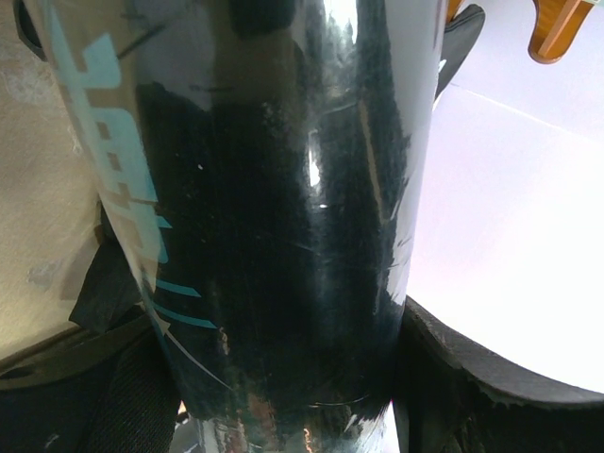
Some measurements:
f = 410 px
How much greater is the camera distance to pixel <47, 222> than to pixel <192, 116>? -> 0.122 m
How much distance separates the camera from pixel <512, 193>? -> 0.887 m
Depth reading at pixel <275, 359>? -> 0.088 m
Tell me how far into the scene pixel <310, 416> sits, measured from the camera. -> 0.099 m
depth from camera for pixel <92, 280> -> 0.204 m
Camera-to-pixel <431, 389> range? -> 0.097 m
